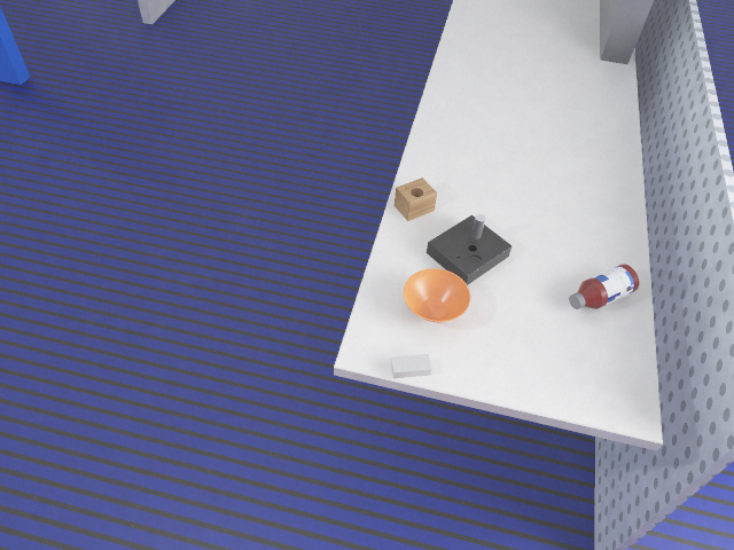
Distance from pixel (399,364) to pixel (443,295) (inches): 7.6
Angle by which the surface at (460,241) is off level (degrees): 0
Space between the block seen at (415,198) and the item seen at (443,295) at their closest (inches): 7.1
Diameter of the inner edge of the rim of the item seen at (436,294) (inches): 4.9
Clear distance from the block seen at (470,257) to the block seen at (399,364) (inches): 7.8
